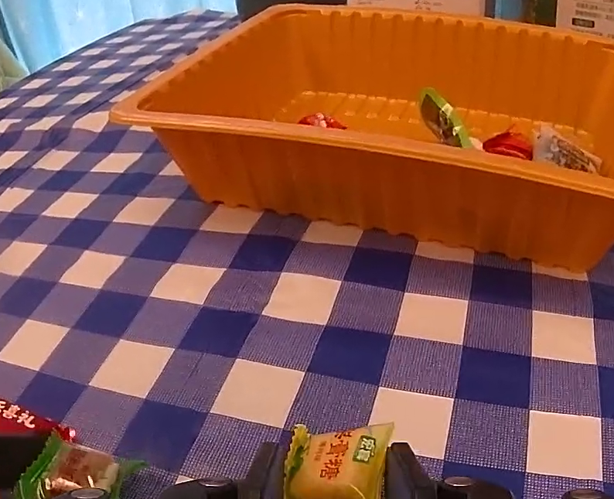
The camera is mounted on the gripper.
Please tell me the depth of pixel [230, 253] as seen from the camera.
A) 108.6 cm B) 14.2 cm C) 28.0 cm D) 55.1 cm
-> C) 28.0 cm
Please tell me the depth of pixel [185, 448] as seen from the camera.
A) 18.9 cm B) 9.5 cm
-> A) 18.9 cm
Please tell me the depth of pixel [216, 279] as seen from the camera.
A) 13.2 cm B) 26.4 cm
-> B) 26.4 cm
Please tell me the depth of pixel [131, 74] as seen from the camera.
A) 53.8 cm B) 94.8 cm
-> A) 53.8 cm
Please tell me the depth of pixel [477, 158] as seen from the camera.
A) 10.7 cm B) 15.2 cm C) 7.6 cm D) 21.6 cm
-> D) 21.6 cm
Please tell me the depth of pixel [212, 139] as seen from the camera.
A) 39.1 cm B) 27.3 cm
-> B) 27.3 cm
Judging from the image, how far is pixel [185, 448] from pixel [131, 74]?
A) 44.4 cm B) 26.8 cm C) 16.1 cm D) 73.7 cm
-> A) 44.4 cm
